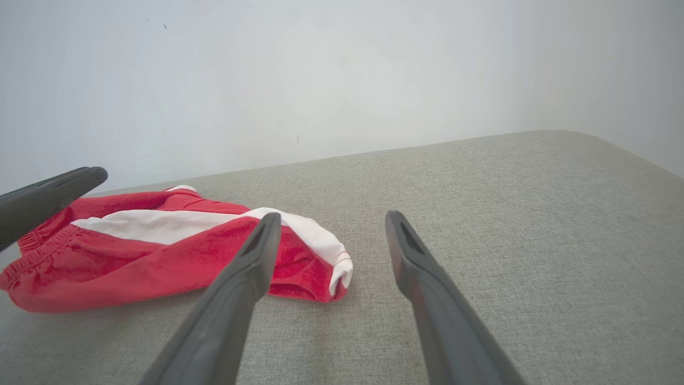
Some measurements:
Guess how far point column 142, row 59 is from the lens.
around 49.7 centimeters

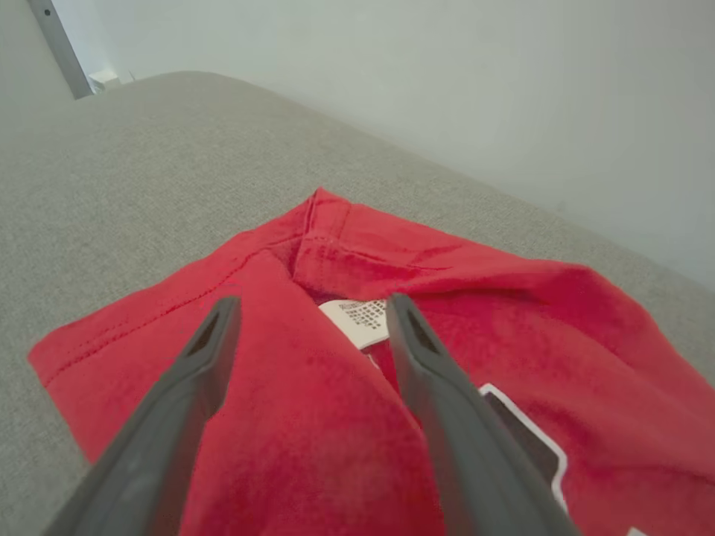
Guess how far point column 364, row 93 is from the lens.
around 46.5 centimeters

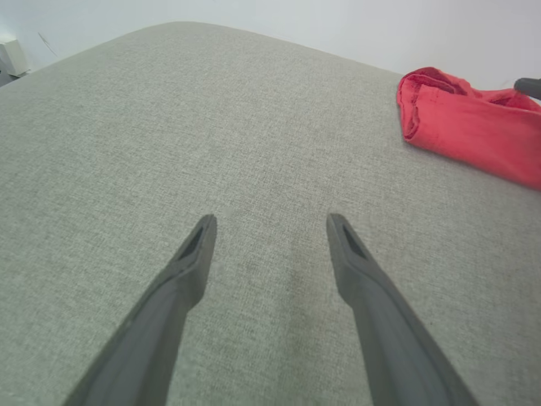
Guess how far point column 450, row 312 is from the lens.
around 14.3 centimeters

